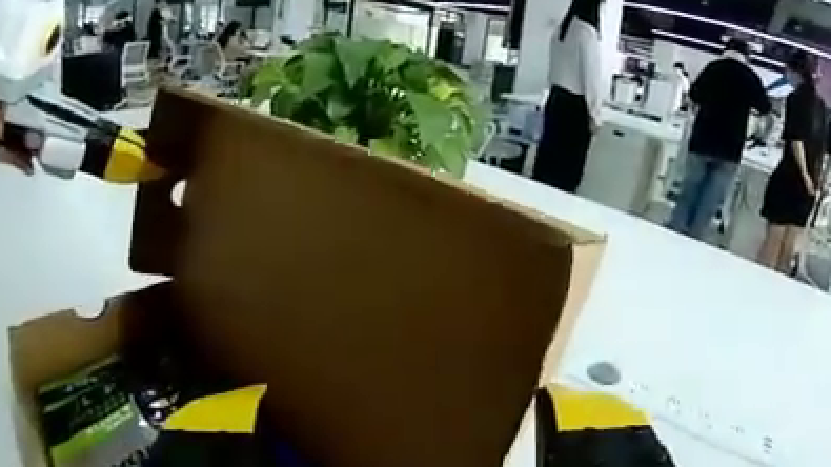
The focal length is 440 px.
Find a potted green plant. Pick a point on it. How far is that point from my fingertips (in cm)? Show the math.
Where the fingertips would meet: pixel (438, 379), depth ≈ 12.8 cm
Potted green plant: pixel (371, 91), depth ≈ 58.9 cm
Forward = object depth − fingertip depth = 58.9 − 12.8 = 46.1 cm
Right of the fingertips ≈ -5.3 cm
Down from the fingertips ≈ -20.1 cm
Distance = √(forward² + right² + down²) = √(46.1² + (-5.3)² + (-20.1)²) = 50.6 cm
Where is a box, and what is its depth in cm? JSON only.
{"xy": [398, 306], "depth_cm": 17.5}
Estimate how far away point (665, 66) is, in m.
5.154
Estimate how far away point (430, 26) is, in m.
5.812
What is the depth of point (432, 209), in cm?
16.2
